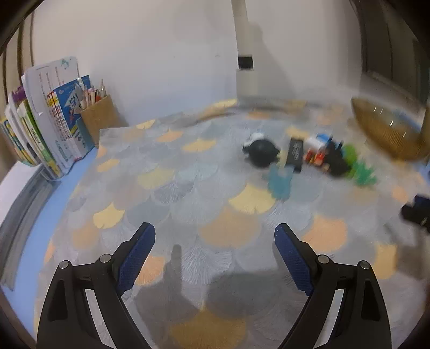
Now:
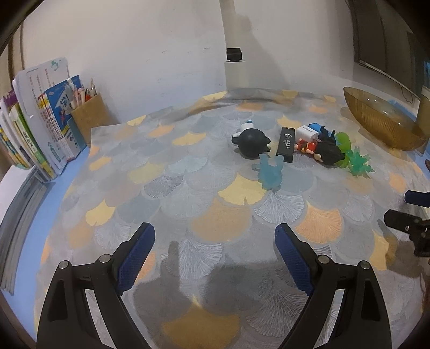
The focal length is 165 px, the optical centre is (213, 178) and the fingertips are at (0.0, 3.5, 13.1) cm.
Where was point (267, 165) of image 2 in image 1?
[277, 175]
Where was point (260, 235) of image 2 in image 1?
[268, 243]
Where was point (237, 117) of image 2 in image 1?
[247, 126]
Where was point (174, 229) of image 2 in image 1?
[183, 235]
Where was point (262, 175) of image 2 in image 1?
[271, 185]
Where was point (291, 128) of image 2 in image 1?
[299, 138]
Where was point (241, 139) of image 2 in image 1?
[252, 148]
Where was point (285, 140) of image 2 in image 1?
[294, 151]
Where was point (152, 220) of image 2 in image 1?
[161, 225]
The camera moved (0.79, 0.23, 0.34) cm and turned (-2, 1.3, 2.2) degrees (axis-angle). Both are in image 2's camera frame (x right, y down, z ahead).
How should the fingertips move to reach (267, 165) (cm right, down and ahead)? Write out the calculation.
In image 1: (277, 175)
Lens distortion: small
With the camera's turn undone = (277, 175) rotated by (2, -1.3, -2.2) degrees = (273, 167)
Shift in x = 273 − 267 = 6 px, too small to triangulate
Depth by eye ≈ 17.8 cm
Right of the camera ≈ 6.1 cm
Down from the camera ≈ -1.5 cm
From the fingertips = (right, down, depth) − fingertips = (6.1, -1.5, 17.8) − (0.0, 3.5, 13.1) = (6.1, -5.0, 4.7) cm
Would the fingertips close on that exact spot? no
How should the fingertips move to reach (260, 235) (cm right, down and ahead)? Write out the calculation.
In image 1: (268, 243)
Lens distortion: small
With the camera's turn undone = (268, 243) rotated by (2, -1.3, -2.2) degrees = (265, 234)
Shift in x = 265 − 260 = 5 px, too small to triangulate
Depth by eye ≈ 14.0 cm
Right of the camera ≈ 4.3 cm
Down from the camera ≈ 5.1 cm
From the fingertips = (right, down, depth) − fingertips = (4.3, 5.1, 14.0) − (0.0, 3.5, 13.1) = (4.3, 1.6, 0.9) cm
Would the fingertips close on that exact spot? maybe
